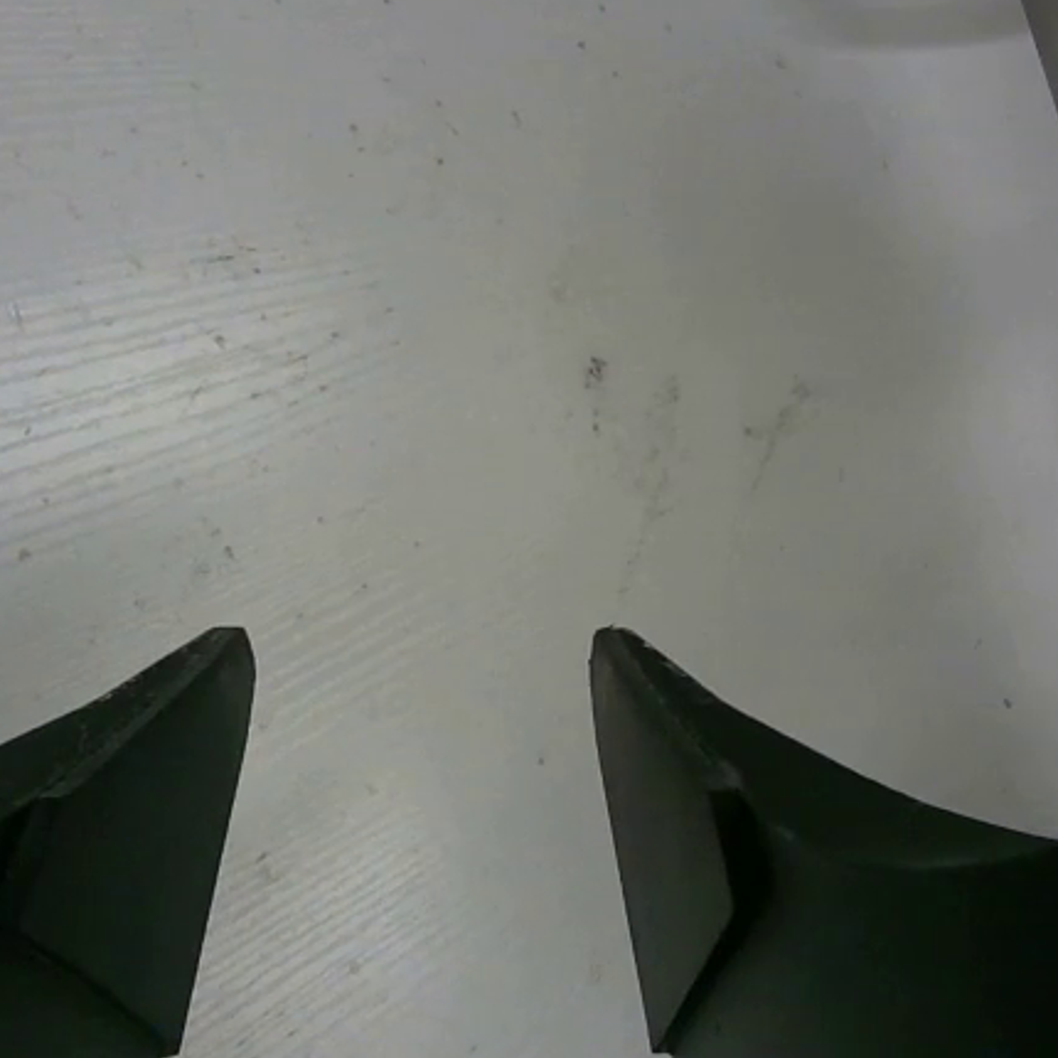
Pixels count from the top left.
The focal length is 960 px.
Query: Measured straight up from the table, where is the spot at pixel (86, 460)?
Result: It's 0 mm up.
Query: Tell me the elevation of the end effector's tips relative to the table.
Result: I'd estimate 83 mm.
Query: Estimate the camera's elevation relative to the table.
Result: It's 212 mm up.
